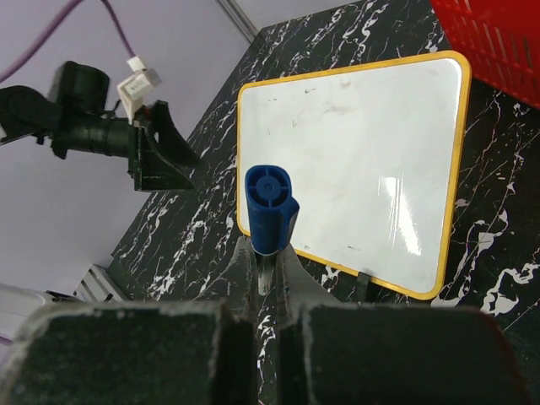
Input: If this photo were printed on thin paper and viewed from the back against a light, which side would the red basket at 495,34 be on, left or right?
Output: Left
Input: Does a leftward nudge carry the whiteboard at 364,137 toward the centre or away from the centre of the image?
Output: Toward the centre
